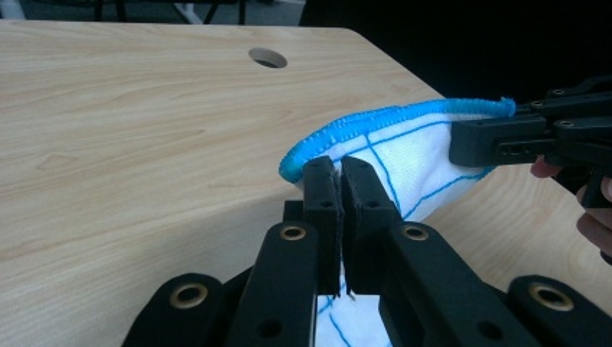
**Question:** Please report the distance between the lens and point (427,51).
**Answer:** Roughly 57.1 centimetres from the viewpoint.

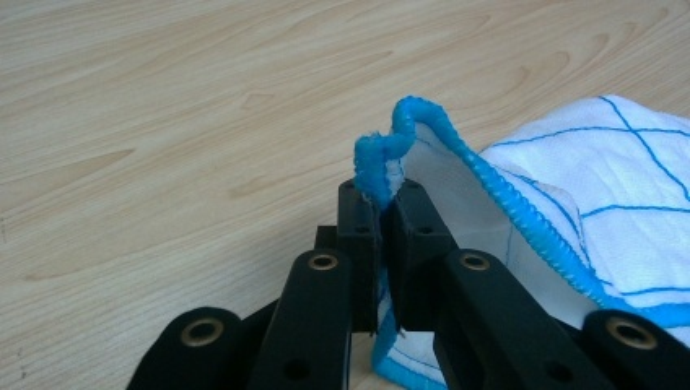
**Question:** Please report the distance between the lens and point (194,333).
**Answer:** Roughly 5.9 centimetres from the viewpoint.

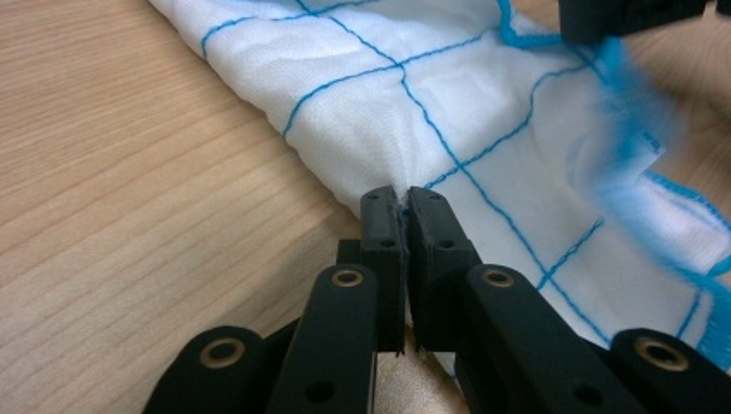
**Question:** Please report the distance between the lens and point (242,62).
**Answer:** Roughly 11.2 centimetres from the viewpoint.

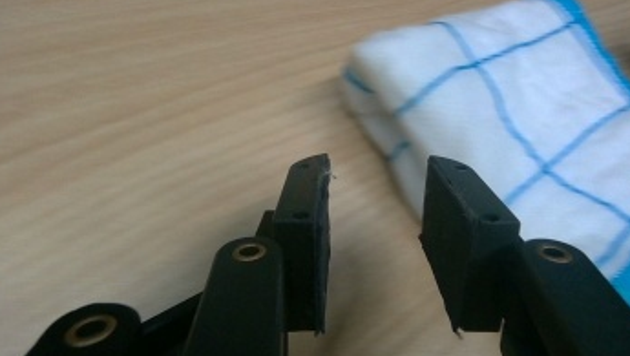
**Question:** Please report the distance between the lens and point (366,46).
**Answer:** Roughly 13.1 centimetres from the viewpoint.

